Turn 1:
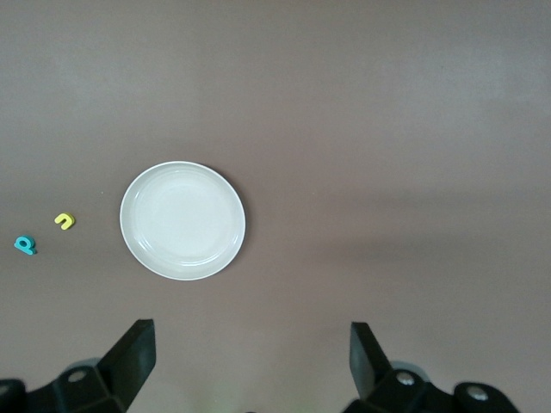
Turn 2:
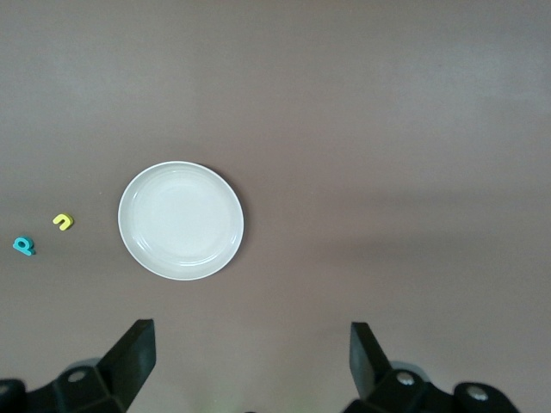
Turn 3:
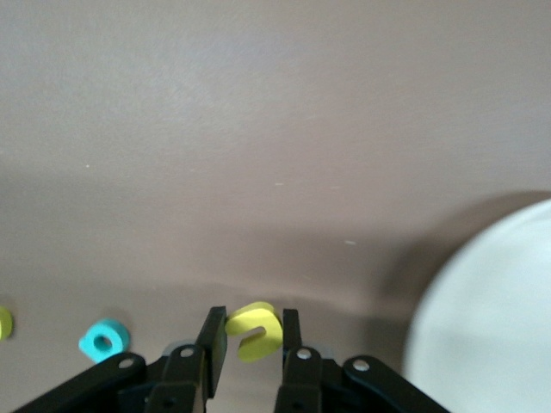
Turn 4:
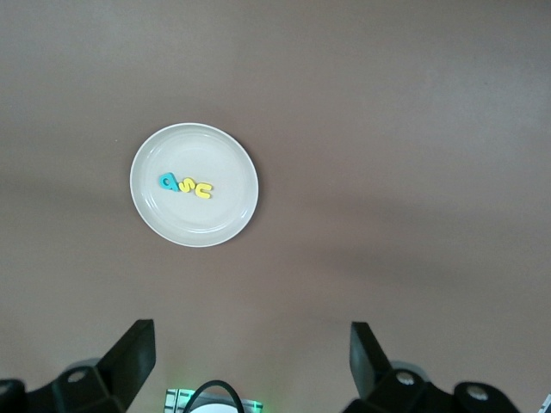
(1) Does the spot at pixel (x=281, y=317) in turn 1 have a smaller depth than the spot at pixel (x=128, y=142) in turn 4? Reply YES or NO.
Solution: NO
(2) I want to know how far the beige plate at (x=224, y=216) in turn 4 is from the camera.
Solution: 552 millimetres
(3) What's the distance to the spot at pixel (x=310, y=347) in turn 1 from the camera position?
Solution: 623 millimetres
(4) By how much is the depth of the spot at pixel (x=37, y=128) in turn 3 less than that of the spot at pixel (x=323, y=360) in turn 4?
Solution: 454 millimetres
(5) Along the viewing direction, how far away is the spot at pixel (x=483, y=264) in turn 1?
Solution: 591 millimetres
